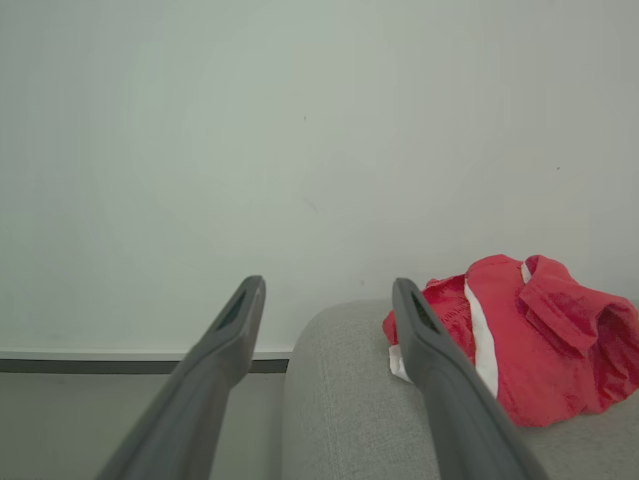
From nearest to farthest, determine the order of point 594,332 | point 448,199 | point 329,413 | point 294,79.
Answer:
point 594,332, point 329,413, point 294,79, point 448,199

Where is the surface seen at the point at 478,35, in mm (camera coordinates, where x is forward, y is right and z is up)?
(597, 289, 374)

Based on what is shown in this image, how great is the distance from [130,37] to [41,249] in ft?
1.457

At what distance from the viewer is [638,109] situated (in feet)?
2.157

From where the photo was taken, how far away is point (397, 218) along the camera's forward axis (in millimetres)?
701

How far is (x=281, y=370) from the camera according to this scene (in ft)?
2.619

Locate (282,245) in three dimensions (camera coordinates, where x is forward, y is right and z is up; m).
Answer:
(0.700, -0.080, -0.011)

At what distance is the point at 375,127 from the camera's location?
63.7cm

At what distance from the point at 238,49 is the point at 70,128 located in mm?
332

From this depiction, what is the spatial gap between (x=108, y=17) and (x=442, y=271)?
0.795 meters

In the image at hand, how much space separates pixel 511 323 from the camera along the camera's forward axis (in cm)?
27.0

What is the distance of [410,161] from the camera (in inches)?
26.14

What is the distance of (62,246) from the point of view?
66.2cm

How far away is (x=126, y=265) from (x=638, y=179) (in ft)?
3.822

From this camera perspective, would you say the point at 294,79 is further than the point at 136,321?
No

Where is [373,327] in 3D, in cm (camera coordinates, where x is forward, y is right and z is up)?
(41.6, 7.0, -11.4)

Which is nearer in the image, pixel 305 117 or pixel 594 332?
pixel 594 332

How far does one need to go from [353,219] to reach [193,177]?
32.8 centimetres

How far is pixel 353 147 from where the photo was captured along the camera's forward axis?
64.6cm

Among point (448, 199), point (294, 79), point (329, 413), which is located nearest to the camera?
point (329, 413)

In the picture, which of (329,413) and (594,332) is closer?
(594,332)

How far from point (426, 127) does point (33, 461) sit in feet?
3.158

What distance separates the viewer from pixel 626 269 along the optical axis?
796 mm
